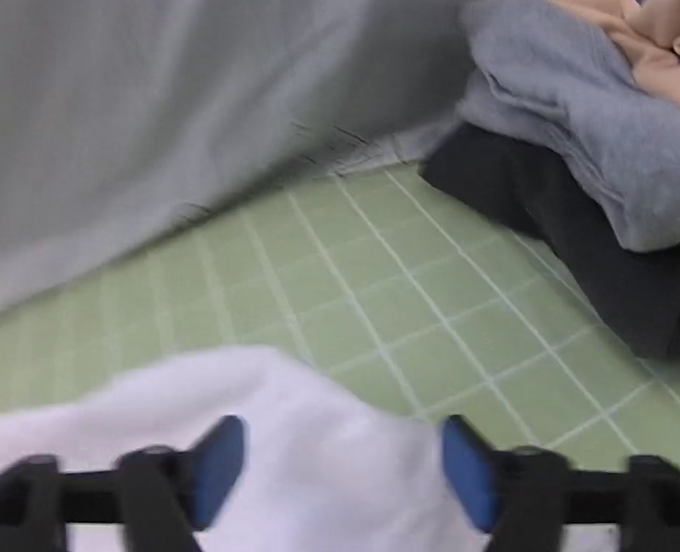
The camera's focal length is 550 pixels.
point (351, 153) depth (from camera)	42.5cm
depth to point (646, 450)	21.4cm
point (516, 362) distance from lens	26.8cm
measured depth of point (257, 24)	33.3cm
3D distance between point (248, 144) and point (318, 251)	9.5cm
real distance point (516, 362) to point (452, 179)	14.0cm
